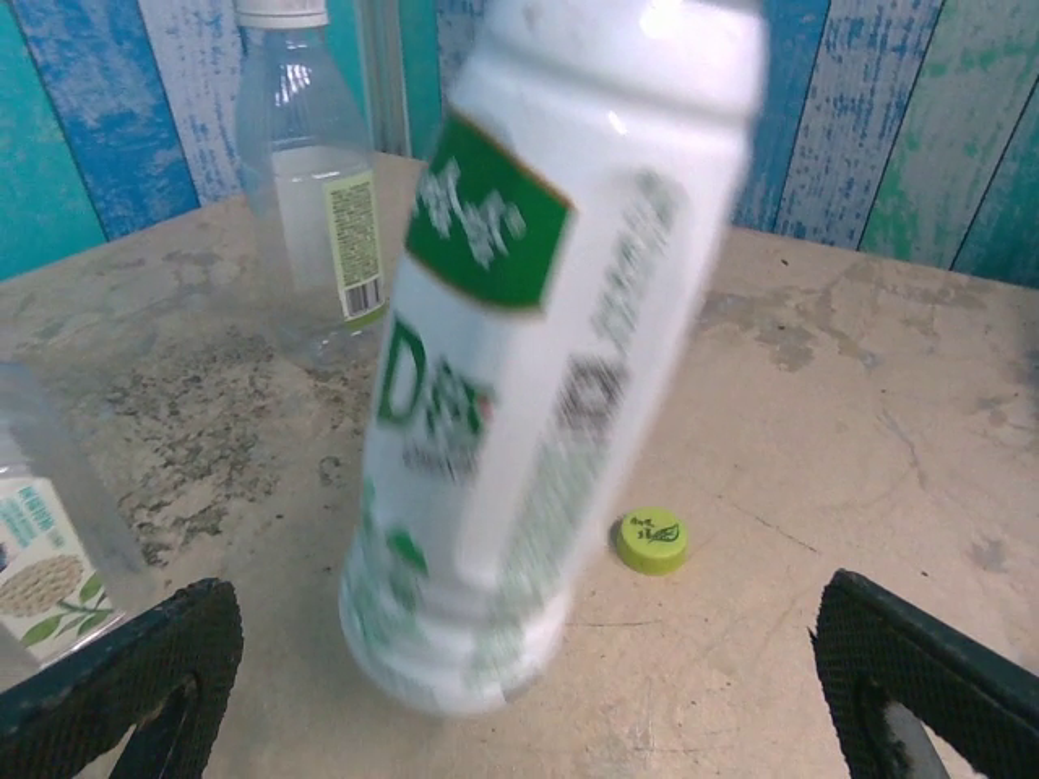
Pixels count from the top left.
Reading the photo row by row from the bottom, which of the white bottle near (578, 187) or the QR code near (596, 382) would you reach first? Answer: the QR code
Held up at the same distance, which would hide a smaller area of the wall behind it, the green cap near (651, 539) or the QR code near (596, 382)? Answer: the QR code
If a radar at the camera scanned the scene, which of the green cap near (651, 539) or the white bottle near (578, 187) would give the shorter echo delay? Answer: the white bottle
